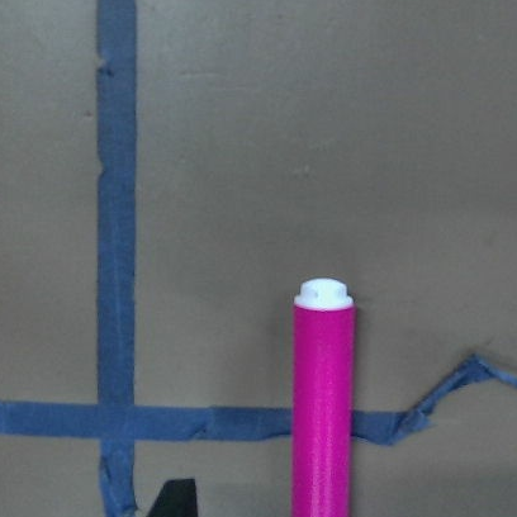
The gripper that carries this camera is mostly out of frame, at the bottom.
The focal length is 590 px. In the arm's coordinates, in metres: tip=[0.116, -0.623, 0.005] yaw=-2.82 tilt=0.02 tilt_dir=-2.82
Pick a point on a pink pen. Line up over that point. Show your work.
Pink pen: at (323, 304)
Spot straight below the gripper: (360, 485)
Gap right in the image ≈ -0.010 m
Gap up in the image ≈ 0.054 m
Image right, in the arm's axes = (cos(yaw), sin(yaw)) = (cos(-2.82), sin(-2.82)) = (-0.949, -0.316)
Image up, in the arm's axes = (-sin(yaw), cos(yaw)) = (0.316, -0.949)
Move = gap right × image right + gap up × image up = -0.010 × (-0.949, -0.316) + 0.054 × (0.316, -0.949) = (0.027, -0.048) m
Target = tip + move = (0.116, -0.623) + (0.027, -0.048) = (0.143, -0.671) m
Length of the move = √(0.027² + (-0.048)²) = 0.055 m
Lined up already (within 0.02 m)? 0.055 ≥ 0.02, so no
